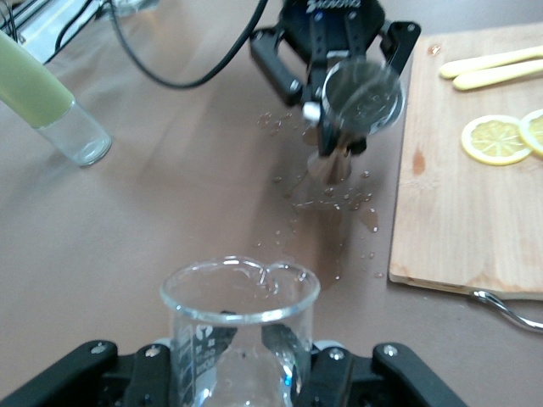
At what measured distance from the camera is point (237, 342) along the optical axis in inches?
3.86

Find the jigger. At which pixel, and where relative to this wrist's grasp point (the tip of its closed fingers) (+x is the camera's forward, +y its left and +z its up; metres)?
(355, 102), offset (0.034, -0.061, 0.122)

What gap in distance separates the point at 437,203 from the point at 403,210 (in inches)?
1.15

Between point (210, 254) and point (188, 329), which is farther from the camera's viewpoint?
point (210, 254)

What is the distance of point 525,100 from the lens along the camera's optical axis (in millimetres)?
320

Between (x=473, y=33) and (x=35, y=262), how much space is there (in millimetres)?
626

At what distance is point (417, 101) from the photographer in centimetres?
36.2

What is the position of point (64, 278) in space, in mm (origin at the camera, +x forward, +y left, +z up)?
(393, 252, -89)

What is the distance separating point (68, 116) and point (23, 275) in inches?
8.84

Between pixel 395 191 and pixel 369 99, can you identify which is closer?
pixel 369 99

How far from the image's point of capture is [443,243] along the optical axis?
10.49 inches

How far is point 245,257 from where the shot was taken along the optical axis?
333 millimetres

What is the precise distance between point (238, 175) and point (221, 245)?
9.7 centimetres

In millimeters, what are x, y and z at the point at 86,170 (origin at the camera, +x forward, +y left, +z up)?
(508, 291, 53)

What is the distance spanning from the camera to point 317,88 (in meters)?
0.244

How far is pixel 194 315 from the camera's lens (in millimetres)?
101

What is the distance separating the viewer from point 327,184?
1.173ft

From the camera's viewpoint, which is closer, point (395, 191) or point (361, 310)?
point (361, 310)
